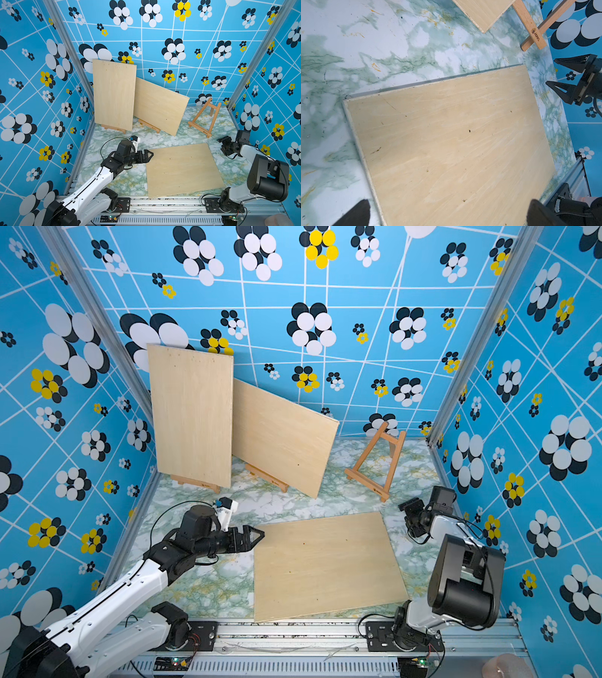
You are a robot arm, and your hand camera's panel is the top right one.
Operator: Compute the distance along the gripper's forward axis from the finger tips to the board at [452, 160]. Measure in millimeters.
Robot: 131 millimeters.
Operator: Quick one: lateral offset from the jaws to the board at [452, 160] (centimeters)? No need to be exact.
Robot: Right by 1 centimeter.
